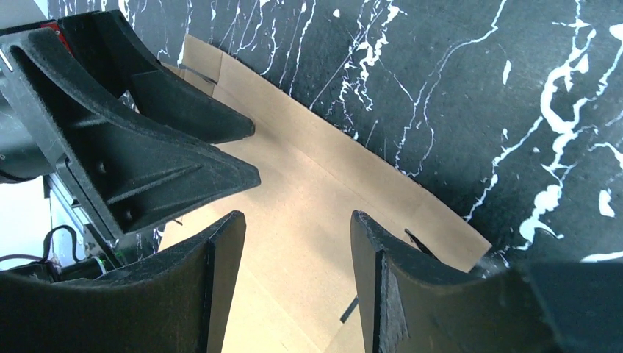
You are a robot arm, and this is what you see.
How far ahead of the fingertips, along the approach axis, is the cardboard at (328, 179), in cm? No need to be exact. 6cm
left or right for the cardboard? right
